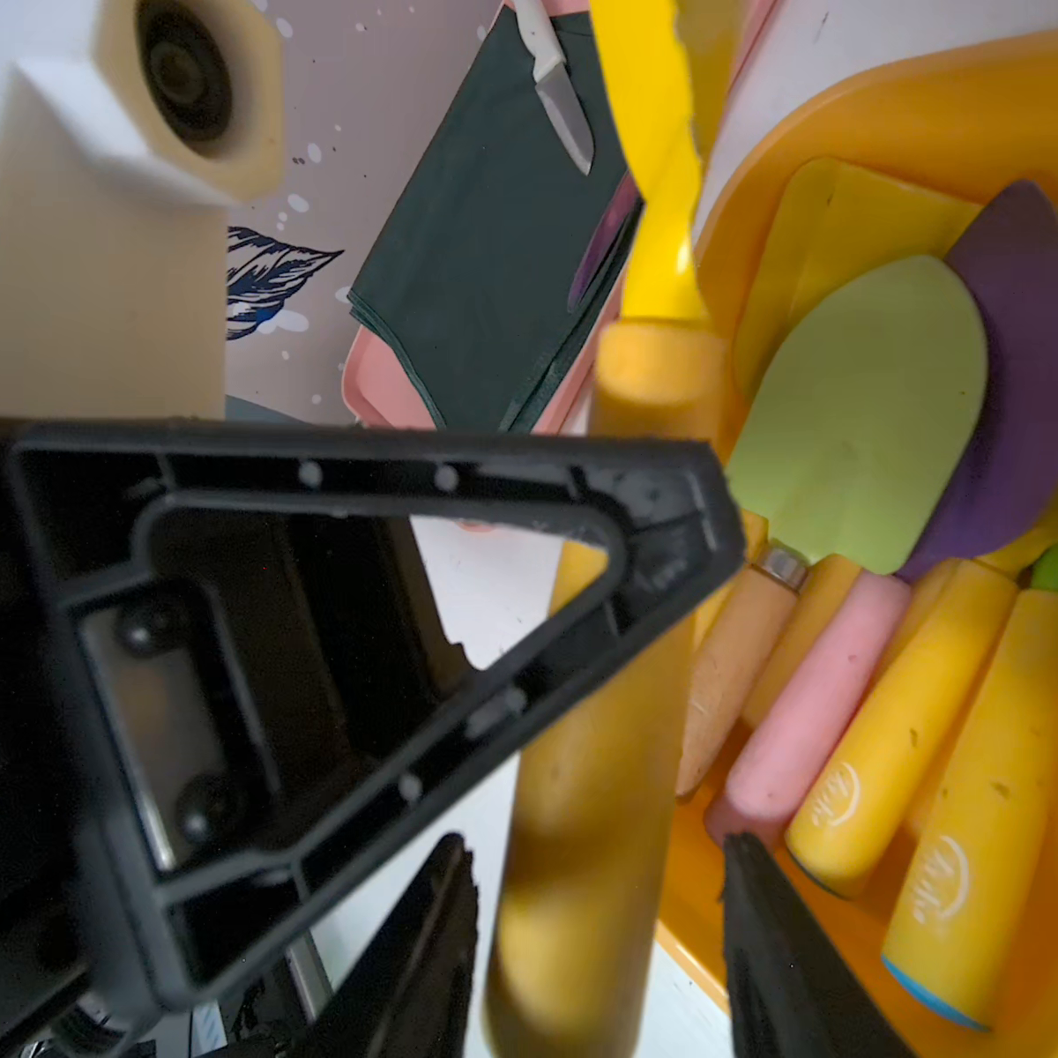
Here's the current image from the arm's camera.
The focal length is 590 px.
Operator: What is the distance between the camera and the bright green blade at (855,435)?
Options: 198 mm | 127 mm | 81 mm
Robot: 198 mm
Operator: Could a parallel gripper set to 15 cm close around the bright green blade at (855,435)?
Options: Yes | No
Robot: Yes
